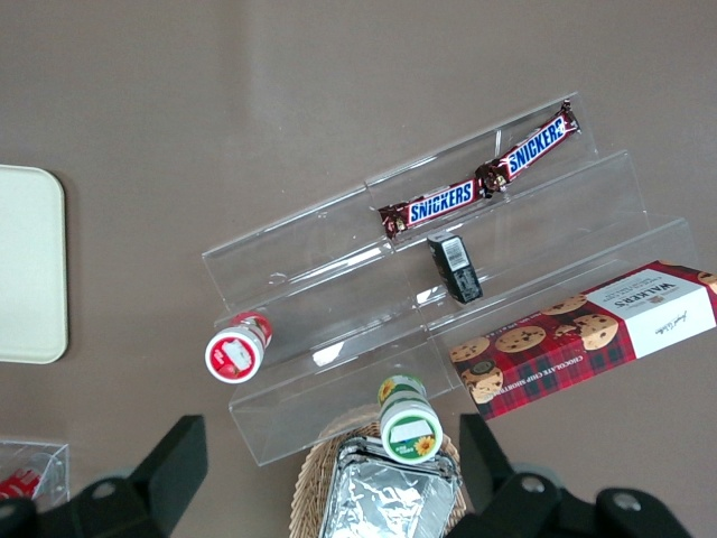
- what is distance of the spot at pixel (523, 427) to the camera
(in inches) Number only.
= 24.5
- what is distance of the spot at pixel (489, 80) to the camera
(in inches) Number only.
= 21.9
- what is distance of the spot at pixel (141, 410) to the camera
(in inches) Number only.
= 23.9
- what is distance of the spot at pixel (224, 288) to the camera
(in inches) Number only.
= 22.8
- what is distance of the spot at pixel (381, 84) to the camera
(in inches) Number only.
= 21.8
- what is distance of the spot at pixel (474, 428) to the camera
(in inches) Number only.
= 4.9
